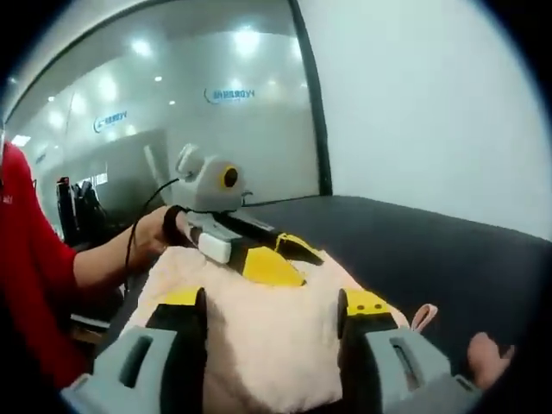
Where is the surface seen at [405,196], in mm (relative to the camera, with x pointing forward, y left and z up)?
(491, -431, 34)

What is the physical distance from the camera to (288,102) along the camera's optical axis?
819mm

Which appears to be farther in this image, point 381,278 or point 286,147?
point 286,147

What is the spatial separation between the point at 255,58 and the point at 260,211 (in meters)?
0.806

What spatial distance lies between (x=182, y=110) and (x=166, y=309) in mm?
878

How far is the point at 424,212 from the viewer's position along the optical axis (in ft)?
1.238

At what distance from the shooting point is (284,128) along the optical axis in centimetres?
84.2

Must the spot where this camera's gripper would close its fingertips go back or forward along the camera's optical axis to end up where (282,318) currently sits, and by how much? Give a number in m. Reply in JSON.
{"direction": "back", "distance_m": 0.028}

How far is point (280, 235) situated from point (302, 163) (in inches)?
29.38

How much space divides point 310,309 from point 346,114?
0.804m

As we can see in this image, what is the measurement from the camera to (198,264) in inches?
6.24

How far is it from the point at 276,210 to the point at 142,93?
88.0 cm

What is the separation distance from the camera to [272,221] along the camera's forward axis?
1.559ft

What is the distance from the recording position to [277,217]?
0.504 metres

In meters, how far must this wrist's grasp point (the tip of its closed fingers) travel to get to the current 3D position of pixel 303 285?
0.017

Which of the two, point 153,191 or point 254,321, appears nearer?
point 254,321

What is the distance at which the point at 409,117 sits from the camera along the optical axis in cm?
40.1

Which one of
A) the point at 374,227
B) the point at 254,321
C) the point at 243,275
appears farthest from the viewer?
the point at 374,227

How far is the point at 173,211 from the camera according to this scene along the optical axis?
0.206 m

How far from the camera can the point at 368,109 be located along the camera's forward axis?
1.827 ft

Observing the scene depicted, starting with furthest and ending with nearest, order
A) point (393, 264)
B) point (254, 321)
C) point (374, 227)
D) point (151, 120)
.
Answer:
1. point (151, 120)
2. point (374, 227)
3. point (393, 264)
4. point (254, 321)

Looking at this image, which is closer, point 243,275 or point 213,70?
point 243,275

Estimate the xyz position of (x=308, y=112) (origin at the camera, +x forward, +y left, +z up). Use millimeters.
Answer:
(859, -174, 494)

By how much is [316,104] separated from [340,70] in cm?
24.7

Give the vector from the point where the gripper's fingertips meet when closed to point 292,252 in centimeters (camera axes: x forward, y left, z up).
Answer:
(8.0, -0.9, 0.2)

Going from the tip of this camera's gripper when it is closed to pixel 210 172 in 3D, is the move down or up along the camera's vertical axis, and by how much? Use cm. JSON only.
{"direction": "up", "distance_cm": 9.4}

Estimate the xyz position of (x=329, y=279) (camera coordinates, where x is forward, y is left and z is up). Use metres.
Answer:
(0.136, -0.045, -0.059)
